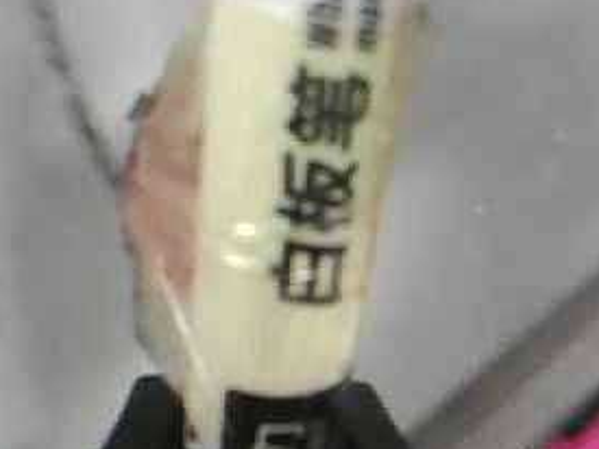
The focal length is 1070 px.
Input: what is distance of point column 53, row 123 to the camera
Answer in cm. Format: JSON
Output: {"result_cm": 14.4}
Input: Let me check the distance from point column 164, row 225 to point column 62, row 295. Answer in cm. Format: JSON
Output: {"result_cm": 4.0}
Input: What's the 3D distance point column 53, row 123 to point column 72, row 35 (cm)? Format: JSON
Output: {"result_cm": 1.2}
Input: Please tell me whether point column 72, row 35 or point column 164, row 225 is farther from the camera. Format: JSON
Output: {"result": "point column 72, row 35"}
